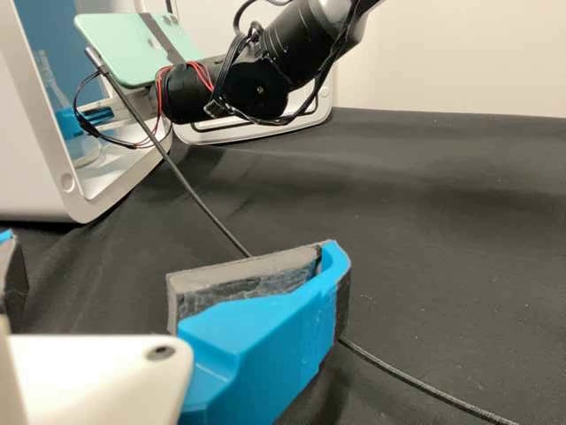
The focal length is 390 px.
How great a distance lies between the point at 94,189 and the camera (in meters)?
0.42

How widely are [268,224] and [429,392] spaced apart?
0.705ft

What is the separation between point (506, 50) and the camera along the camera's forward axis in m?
0.61

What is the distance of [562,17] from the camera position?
0.56 meters

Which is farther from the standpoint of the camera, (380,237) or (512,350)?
(380,237)

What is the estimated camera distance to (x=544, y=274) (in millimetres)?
307

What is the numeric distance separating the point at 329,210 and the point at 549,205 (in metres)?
0.21

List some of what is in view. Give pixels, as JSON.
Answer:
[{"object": "flask", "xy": [55, 88]}, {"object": "thin black cable", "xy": [195, 198]}]

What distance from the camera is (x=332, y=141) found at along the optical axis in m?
0.59

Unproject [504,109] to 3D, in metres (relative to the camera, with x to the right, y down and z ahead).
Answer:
(0.356, -0.166, 0.639)

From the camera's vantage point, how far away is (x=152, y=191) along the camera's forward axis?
47.5 centimetres

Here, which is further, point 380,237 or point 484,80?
point 484,80

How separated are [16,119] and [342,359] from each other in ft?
1.02

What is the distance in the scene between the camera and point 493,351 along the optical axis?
0.25 metres

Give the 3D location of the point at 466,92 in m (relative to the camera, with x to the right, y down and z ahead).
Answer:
(0.304, -0.198, 0.655)

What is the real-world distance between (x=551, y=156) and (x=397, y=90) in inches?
11.23

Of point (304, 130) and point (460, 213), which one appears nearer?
point (460, 213)

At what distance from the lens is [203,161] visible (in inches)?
21.70
